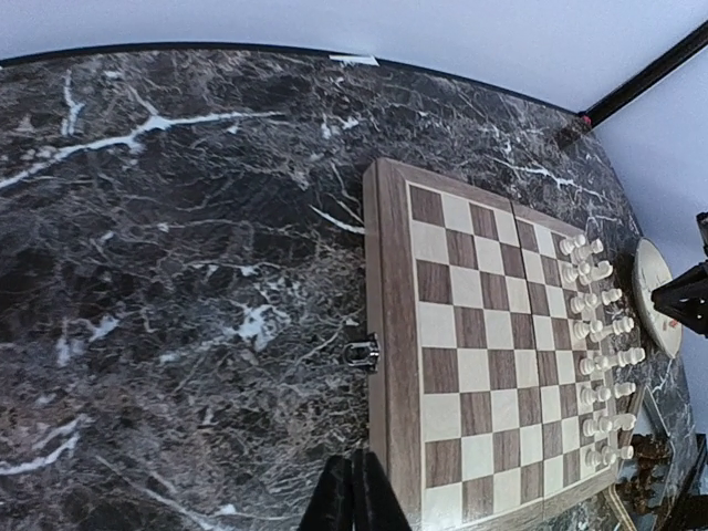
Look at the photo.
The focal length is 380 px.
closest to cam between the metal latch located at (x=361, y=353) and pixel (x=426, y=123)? the metal latch located at (x=361, y=353)
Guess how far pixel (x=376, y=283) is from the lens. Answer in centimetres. 24.9 cm
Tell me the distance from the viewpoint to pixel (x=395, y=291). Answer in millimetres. 244 mm
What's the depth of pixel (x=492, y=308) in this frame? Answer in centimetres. 27.6 cm
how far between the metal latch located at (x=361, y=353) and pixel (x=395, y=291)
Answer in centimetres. 4.6 cm
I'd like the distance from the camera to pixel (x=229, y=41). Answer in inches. 12.2 in
